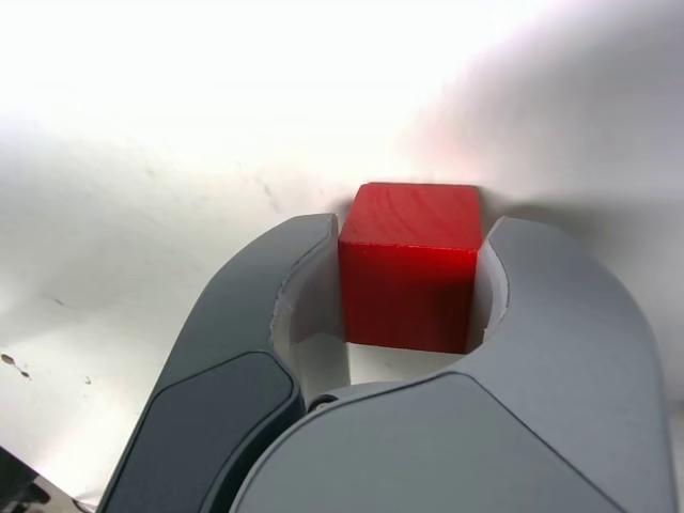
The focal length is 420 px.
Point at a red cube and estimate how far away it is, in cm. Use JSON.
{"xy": [408, 268], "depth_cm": 11.3}
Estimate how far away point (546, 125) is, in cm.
12.8
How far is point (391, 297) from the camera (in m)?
0.119
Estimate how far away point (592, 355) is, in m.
0.064
